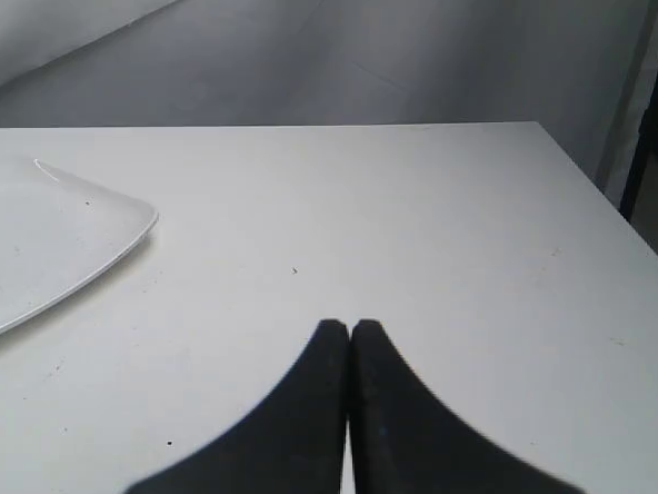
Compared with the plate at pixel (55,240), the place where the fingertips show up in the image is lower.
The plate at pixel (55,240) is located 40.3 centimetres from the end effector's fingertips.
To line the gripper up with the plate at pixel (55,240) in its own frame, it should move 23.0 centimetres to the left and 8.7 centimetres down.
